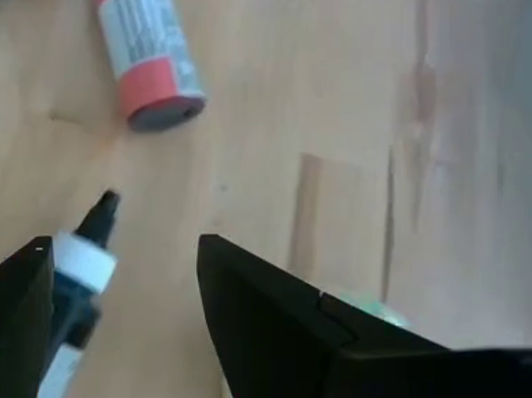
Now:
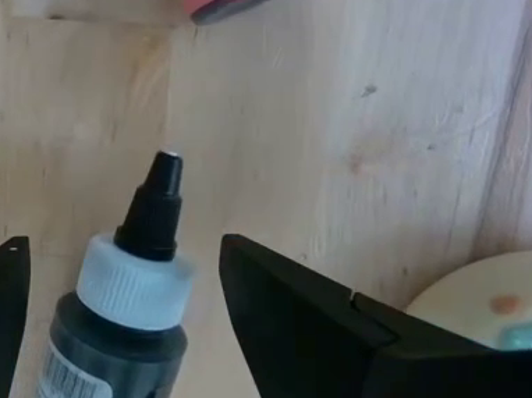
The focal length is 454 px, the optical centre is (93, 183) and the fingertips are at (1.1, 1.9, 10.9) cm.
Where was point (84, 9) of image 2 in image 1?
[72, 115]
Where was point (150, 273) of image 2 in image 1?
[95, 251]
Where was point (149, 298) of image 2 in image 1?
[92, 262]
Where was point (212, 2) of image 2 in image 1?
[134, 113]
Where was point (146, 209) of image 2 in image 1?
[95, 218]
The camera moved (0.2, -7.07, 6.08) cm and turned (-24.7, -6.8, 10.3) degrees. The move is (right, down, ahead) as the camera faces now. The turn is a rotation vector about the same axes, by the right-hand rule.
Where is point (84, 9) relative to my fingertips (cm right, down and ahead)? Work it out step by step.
Match in image 1: (72, 115)
Lens distortion: small
Corrected for the turn = (72, 115) rotated by (24.7, 6.8, -10.3) degrees = (94, -112)
Parallax in y = -112 - 9 = -121 px
Pixels from centre = -112 - 183 = -295 px
Depth = (focal length * move down - pixels from centre * move ahead) / parallax = (454 * (-7.07) - (-295) * 6.08) / (-121) = (-3209.78 - (-1793.6)) / (-121) = -1416.18 / (-121) = 11.7 cm
Right of the camera = (x - centre x) * depth / focal length = (84 - 93) * 11.7 / 454 = -0.2 cm
Down from the camera = (y - centre y) * depth / focal length = (9 - 183) * 11.7 / 454 = -4.5 cm
From the fingertips = (right, down, depth) - fingertips = (-0.2, -4.5, 11.7) - (1.1, 1.9, 10.9) = (-1.3, -6.4, 0.8) cm
Would the fingertips close on that exact spot? no
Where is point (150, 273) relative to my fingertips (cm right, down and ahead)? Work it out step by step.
Match in image 1: (95, 251)
Lens distortion: small
Corrected for the turn = (95, 251) rotated by (24.7, 6.8, -10.3) degrees = (145, 45)
Parallax in y = 45 - 273 = -228 px
Pixels from centre = 45 - 183 = -138 px
Depth = (focal length * move down - pixels from centre * move ahead) / parallax = (454 * (-7.07) - (-138) * 6.08) / (-228) = (-3209.78 - (-839.04)) / (-228) = -2370.74 / (-228) = 10.4 cm
Right of the camera = (x - centre x) * depth / focal length = (150 - 93) * 10.4 / 454 = 1.3 cm
Down from the camera = (y - centre y) * depth / focal length = (273 - 183) * 10.4 / 454 = 2.1 cm
From the fingertips = (right, down, depth) - fingertips = (1.3, 2.1, 10.4) - (1.1, 1.9, 10.9) = (0.2, 0.2, -0.5) cm
Would the fingertips close on that exact spot? yes
